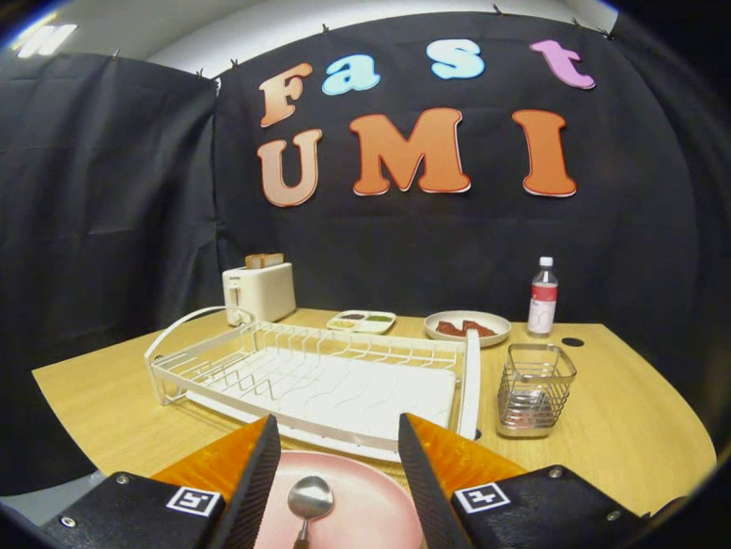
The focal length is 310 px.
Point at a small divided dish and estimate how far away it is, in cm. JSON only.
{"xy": [362, 321], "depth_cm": 78.7}
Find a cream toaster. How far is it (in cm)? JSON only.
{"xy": [258, 290], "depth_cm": 69.9}
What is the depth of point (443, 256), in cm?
82.8
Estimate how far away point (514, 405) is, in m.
0.286
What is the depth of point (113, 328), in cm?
86.2
